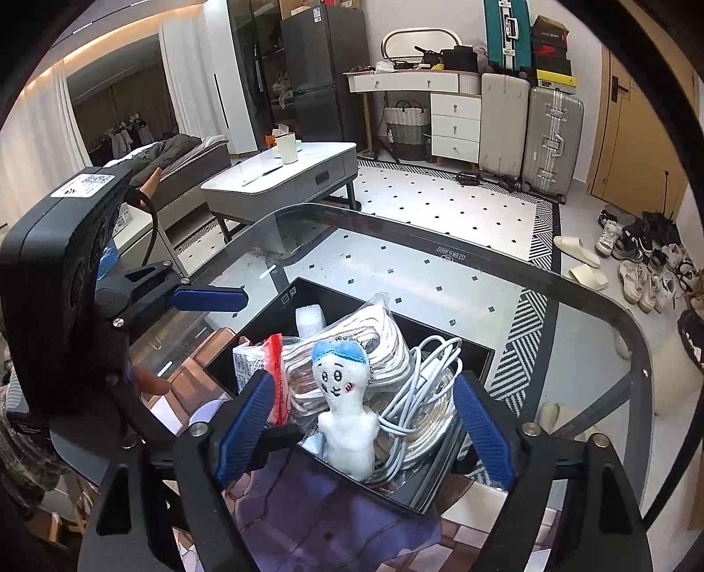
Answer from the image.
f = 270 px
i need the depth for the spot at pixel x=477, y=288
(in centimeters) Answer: That's 78.6 centimeters.
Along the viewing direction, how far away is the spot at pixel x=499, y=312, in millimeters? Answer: Maybe 721 millimeters.
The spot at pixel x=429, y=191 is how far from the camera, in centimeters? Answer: That's 141.5 centimeters.
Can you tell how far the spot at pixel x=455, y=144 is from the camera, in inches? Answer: Estimated at 58.8 inches.
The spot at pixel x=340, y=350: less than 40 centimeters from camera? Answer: yes
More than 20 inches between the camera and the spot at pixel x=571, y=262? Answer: yes
